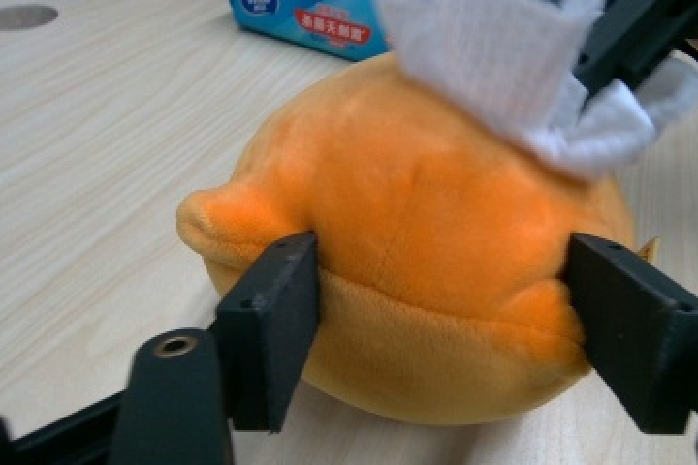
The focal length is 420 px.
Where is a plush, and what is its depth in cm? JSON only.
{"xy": [441, 216], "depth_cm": 8.5}
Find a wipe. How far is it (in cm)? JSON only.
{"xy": [489, 51], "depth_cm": 9.8}
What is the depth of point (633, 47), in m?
0.103
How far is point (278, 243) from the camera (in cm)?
9.0
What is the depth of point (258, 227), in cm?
9.4
